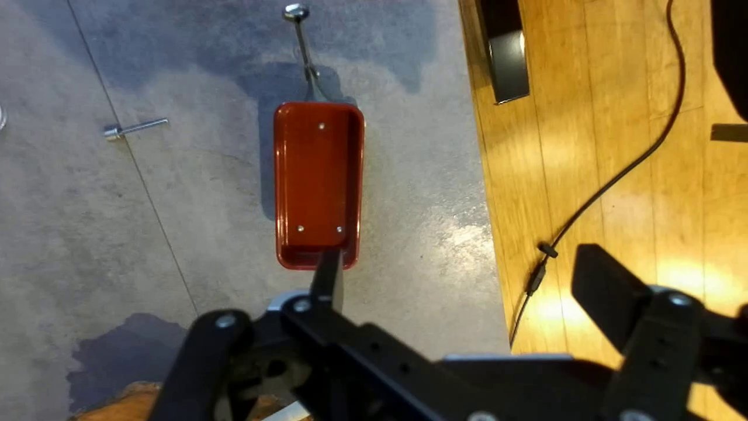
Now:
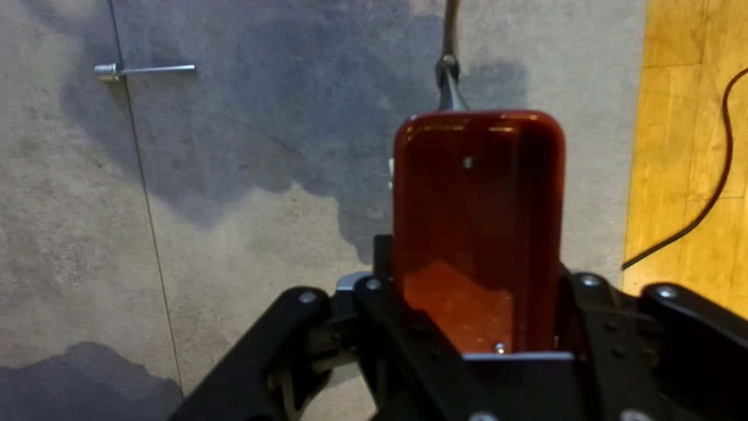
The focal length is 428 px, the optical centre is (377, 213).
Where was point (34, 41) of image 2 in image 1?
[61, 123]
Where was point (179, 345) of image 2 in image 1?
[198, 305]
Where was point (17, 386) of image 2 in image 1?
[98, 350]
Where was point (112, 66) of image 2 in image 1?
[114, 130]
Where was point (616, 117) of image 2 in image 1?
[457, 98]
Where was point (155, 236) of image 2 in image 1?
[166, 235]
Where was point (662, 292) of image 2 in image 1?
on the gripper
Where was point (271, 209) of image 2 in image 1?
[238, 203]
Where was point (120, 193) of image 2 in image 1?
[137, 211]
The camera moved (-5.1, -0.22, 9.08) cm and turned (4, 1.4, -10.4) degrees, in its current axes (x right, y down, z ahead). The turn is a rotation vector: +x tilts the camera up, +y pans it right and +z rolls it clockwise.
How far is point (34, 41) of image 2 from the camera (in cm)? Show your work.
Same point in image 1: (61, 123)
Lens distortion: small
With the camera's turn undone = (61, 123) rotated by (-4, -1.4, 10.4) degrees = (69, 96)
Parallax in y = 96 - 41 = 55 px
Pixels from centre = 96 - 213 = -117 px
Depth = (focal length * move down - pixels from centre * move ahead) / parallax = (428 * (-0.22) - (-117) * 9.08) / 55 = (-94.16 - (-1062.36)) / 55 = 968.2 / 55 = 17.6 cm
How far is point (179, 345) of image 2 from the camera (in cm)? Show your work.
Same point in image 1: (198, 305)
Lens distortion: small
With the camera's turn undone = (198, 305) rotated by (-4, -1.4, 10.4) degrees = (166, 302)
Parallax in y = 302 - 345 = -43 px
Pixels from centre = 302 - 213 = 89 px
Depth = (focal length * move down - pixels from centre * move ahead) / parallax = (428 * (-0.22) - 89 * 9.08) / (-43) = (-94.16 - 808.12) / (-43) = -902.28 / (-43) = 21.0 cm
